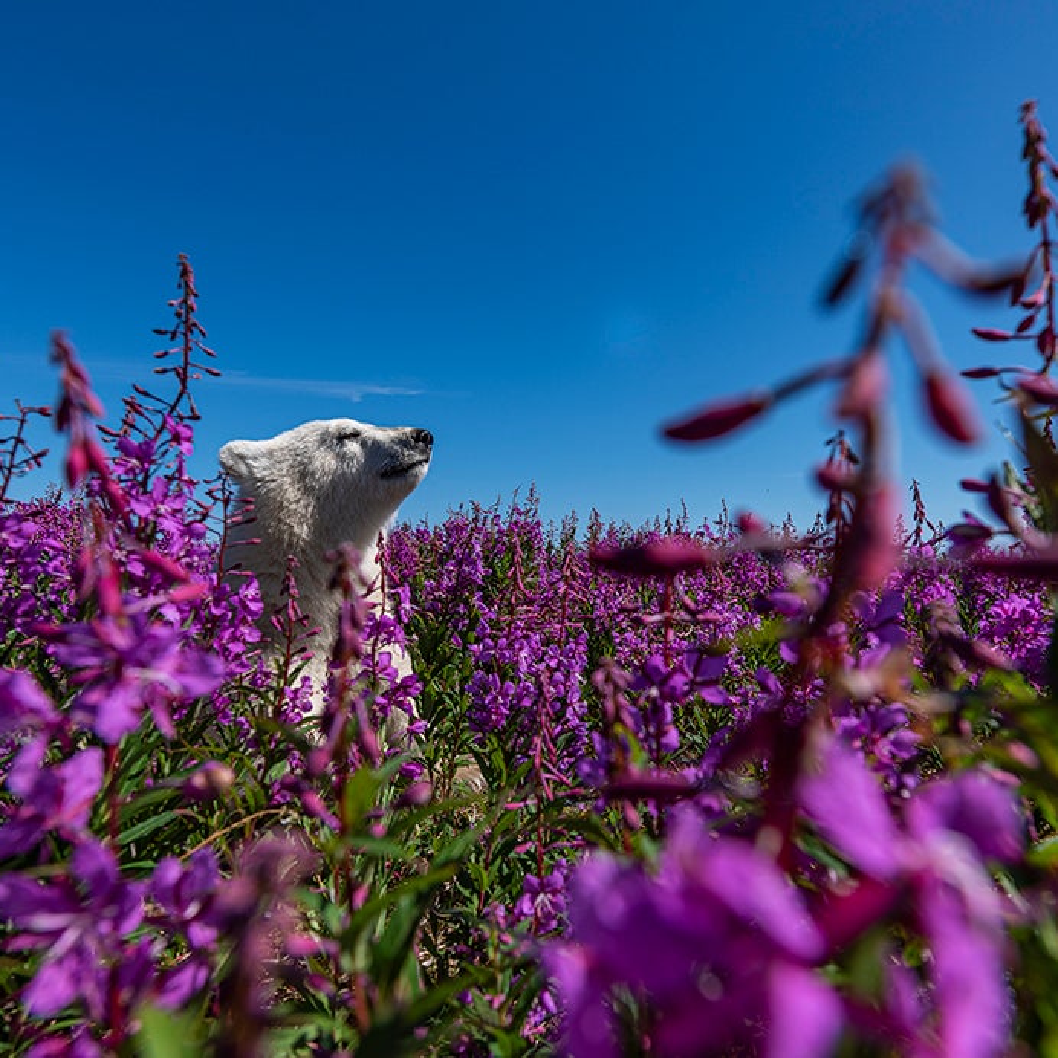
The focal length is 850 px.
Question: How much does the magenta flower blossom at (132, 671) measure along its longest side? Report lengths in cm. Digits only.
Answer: 2.9

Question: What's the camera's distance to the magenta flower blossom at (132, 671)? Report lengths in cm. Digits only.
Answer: 14.6

